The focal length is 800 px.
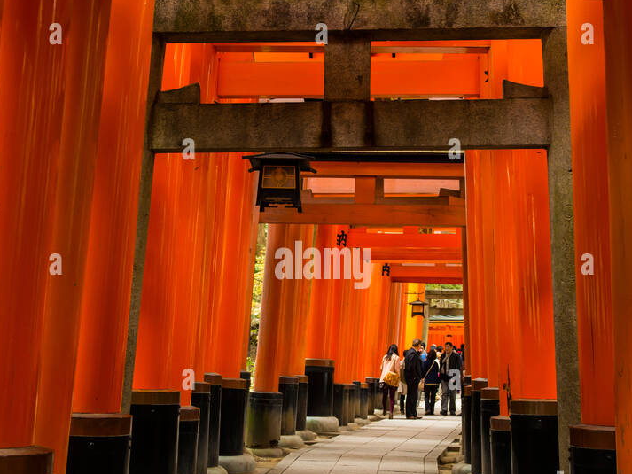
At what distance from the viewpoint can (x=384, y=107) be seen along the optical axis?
5.92 m

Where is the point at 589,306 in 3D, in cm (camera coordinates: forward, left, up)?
(445, -153, -39)

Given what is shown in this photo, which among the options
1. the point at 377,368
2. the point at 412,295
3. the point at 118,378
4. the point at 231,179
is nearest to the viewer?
the point at 118,378

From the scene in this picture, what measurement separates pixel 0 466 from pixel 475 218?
7.02 metres

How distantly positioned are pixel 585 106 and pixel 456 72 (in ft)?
16.0

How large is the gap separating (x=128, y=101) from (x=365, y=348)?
1847 centimetres

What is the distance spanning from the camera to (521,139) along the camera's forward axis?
564 centimetres

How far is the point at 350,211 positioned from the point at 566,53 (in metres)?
7.68

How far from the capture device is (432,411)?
23590 millimetres

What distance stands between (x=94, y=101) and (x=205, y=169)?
363cm

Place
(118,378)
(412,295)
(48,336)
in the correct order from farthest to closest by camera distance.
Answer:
(412,295), (118,378), (48,336)

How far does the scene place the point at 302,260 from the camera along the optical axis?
14.2 metres

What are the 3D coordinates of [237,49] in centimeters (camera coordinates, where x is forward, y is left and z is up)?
(922, 88, 210)

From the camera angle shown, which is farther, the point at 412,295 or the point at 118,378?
the point at 412,295

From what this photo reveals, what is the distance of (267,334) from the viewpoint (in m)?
12.7

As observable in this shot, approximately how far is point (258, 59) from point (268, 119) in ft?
14.1

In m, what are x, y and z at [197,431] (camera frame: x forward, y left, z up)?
(6.98, 1.05, -1.73)

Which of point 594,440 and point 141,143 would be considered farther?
point 141,143

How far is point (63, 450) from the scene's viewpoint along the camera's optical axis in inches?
156

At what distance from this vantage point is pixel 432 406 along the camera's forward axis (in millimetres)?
23451

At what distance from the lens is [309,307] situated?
658 inches

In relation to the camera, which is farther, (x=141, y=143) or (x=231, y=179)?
(x=231, y=179)

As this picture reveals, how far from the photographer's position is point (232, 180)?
35.5 ft
